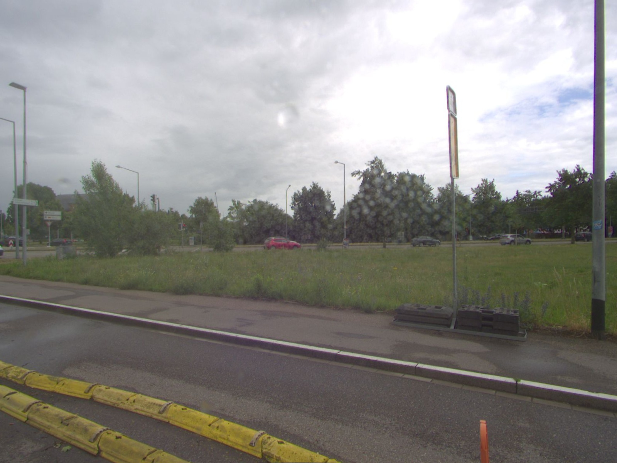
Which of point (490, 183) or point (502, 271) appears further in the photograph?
point (490, 183)

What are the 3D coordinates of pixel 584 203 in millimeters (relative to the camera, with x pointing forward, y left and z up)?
(52544, -37342, 3602)

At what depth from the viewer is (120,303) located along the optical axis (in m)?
8.39

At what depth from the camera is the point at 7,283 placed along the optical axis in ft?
39.8

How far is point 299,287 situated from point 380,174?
128ft

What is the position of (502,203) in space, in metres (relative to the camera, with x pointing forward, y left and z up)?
(77.39, -38.88, 5.45)

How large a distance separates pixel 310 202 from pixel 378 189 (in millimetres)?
25345

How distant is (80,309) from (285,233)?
6581 centimetres

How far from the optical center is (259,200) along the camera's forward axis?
240ft

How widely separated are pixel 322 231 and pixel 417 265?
56578 mm

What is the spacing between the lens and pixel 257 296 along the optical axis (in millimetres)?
8505

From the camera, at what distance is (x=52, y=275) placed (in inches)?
515

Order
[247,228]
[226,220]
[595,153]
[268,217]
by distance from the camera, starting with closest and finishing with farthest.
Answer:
[595,153], [226,220], [268,217], [247,228]

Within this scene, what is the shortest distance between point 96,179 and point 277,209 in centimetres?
4336

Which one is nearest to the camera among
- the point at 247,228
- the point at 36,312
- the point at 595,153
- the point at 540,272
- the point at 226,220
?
the point at 595,153

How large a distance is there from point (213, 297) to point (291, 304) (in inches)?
84.9

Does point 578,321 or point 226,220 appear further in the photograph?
point 226,220

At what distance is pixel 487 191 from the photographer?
3196 inches

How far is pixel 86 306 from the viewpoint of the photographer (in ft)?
26.8

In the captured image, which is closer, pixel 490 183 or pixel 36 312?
pixel 36 312

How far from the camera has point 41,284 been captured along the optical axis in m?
11.6

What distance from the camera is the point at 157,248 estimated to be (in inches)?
959

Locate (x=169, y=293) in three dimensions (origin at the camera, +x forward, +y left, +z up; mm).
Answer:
(9522, 3537, -1527)
